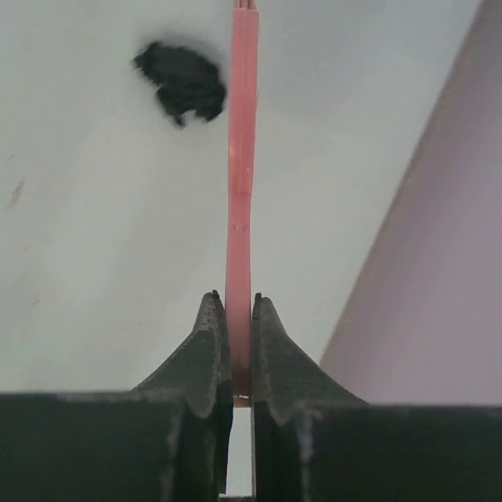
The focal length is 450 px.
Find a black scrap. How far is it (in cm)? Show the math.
Position in the image: (183, 73)
Edge pixels: (162, 44), (210, 119)
Size in the image = √((210 − 162)² + (119 − 44)²) = 89 px
Real size ≈ 6.0 cm
Depth = focal length × real size / size in the image = 450 × 6.0 / 89 = 30.3 cm
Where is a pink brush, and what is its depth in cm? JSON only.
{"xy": [245, 21], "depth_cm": 17.3}
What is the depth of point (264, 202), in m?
0.391
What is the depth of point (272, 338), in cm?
10.4
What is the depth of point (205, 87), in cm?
32.5
